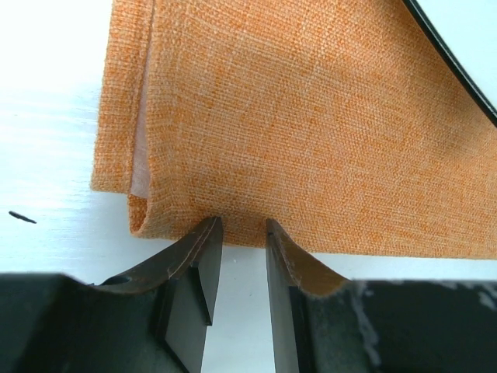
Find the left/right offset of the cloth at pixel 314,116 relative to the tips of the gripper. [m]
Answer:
Probably 0.038 metres right.
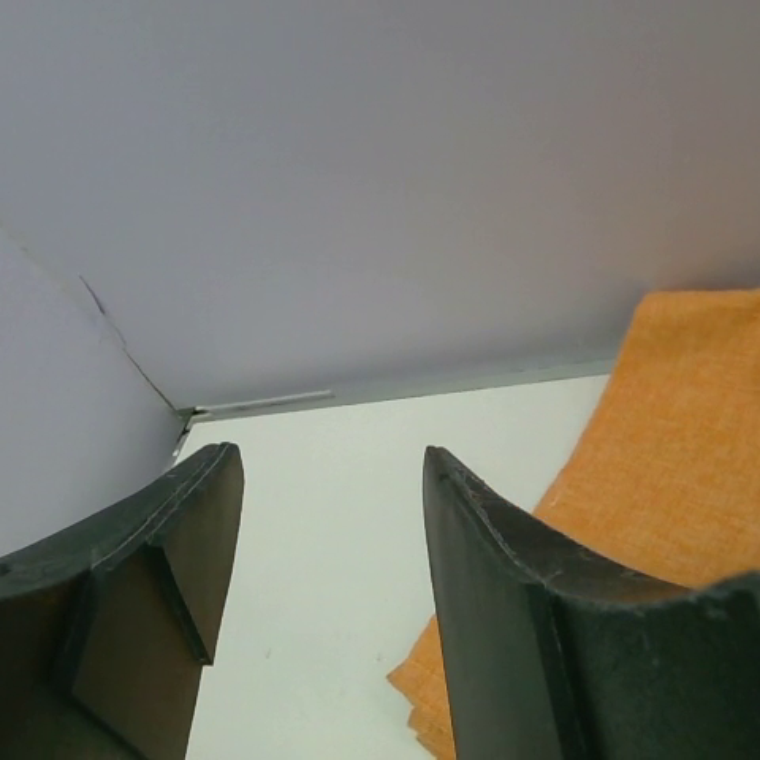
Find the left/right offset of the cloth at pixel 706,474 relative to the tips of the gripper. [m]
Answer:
Probably 0.242 metres right.
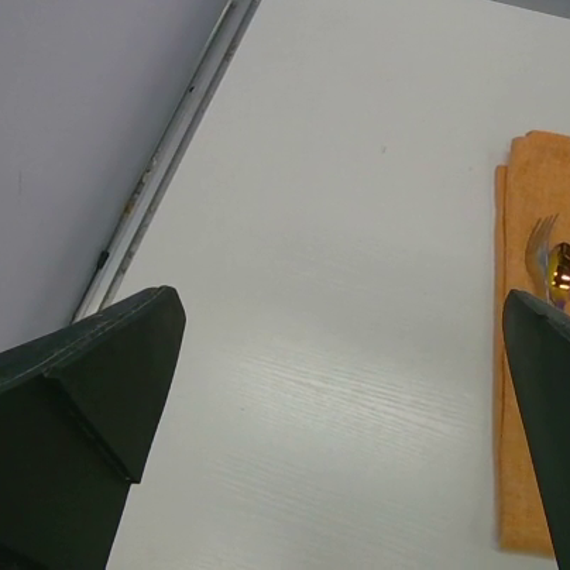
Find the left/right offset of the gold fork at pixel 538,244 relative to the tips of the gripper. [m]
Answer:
Probably 0.167 metres right.
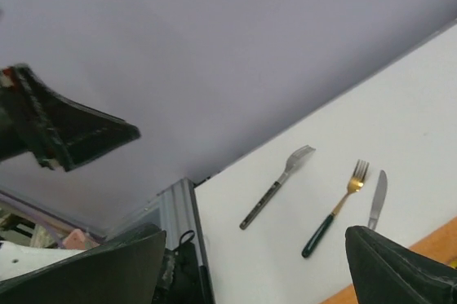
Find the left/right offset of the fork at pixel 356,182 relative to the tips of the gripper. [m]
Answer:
Probably 0.169 metres right.
